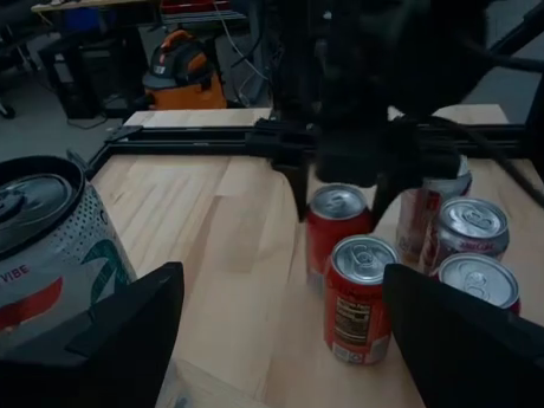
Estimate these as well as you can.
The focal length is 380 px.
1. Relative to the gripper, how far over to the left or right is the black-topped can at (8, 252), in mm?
left: 75 millimeters
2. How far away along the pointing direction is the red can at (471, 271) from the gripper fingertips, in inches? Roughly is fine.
6 inches
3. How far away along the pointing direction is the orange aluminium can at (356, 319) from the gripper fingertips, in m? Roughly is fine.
0.18 meters
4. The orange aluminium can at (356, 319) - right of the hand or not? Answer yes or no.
yes
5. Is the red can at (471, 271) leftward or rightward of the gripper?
right
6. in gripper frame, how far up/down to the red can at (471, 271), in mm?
down: 82 millimeters
